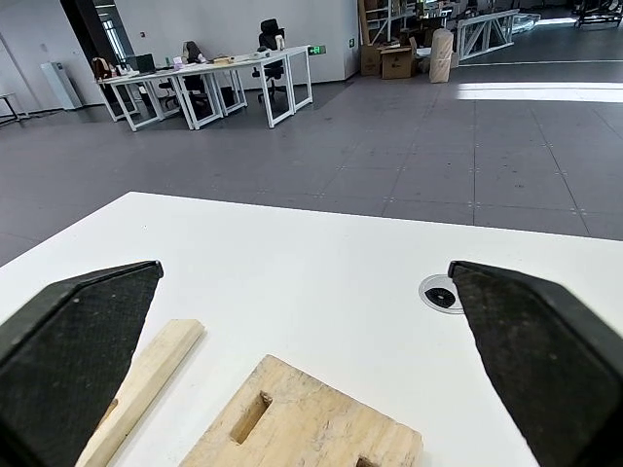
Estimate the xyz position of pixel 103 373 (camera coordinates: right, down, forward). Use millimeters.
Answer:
(-48, 28, 69)

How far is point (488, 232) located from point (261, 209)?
349 mm

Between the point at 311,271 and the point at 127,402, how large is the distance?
22.7 cm

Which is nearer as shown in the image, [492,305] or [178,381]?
[492,305]

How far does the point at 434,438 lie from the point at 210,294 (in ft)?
0.916

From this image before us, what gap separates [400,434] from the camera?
0.657 feet

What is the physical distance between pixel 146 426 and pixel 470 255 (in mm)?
381

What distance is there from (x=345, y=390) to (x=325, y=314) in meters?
0.085

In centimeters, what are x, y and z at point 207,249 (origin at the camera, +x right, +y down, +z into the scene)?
(-15.4, -0.4, 45.2)

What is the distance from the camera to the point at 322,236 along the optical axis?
17.01 inches

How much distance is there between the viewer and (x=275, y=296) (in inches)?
13.97

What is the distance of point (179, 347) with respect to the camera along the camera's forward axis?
0.302m

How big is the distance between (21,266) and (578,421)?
693 millimetres

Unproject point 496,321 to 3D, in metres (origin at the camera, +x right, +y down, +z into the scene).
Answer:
(0.046, 0.017, 0.073)

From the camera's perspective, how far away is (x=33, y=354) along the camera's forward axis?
0.170 feet

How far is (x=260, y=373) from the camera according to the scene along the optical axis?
249 millimetres

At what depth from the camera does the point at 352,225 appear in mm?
444

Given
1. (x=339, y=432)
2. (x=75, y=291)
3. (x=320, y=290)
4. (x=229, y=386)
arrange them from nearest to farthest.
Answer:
1. (x=75, y=291)
2. (x=339, y=432)
3. (x=229, y=386)
4. (x=320, y=290)

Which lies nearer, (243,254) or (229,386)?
(229,386)

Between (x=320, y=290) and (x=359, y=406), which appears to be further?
(x=320, y=290)

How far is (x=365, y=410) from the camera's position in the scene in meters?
0.215

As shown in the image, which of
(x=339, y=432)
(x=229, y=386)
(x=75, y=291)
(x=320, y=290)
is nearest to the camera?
(x=75, y=291)

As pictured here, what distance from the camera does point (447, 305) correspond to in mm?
307
